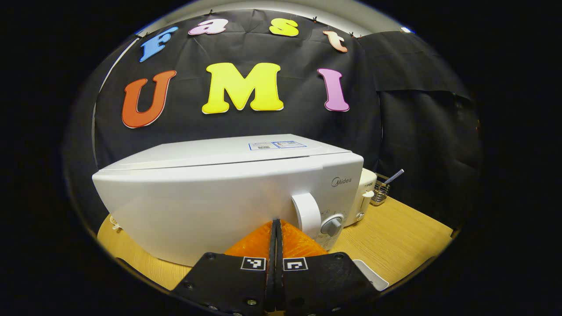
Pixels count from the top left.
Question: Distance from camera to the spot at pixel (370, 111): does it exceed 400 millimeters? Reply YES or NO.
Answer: YES

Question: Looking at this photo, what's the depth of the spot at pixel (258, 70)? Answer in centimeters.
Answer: 49 centimeters from the camera.

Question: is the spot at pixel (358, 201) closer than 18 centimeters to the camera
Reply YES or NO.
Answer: NO

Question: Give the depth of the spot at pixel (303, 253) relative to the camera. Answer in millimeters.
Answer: Approximately 77 millimeters.

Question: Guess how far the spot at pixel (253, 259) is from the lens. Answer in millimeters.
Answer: 63 millimeters, roughly.

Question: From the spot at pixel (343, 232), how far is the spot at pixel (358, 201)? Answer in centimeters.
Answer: Roughly 11 centimeters.

